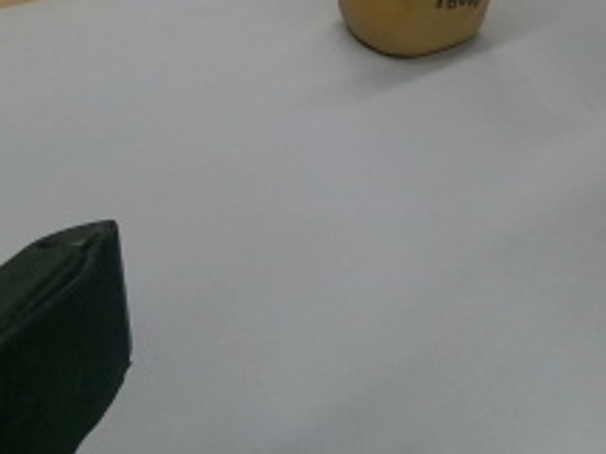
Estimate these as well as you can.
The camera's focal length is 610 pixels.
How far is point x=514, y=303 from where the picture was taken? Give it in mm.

213

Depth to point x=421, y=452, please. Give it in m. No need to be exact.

0.17

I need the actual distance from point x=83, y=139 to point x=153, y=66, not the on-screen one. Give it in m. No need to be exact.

0.07

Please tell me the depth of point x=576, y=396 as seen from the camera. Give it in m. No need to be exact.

0.19

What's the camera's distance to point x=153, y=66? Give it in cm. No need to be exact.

32

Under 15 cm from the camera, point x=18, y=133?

No.

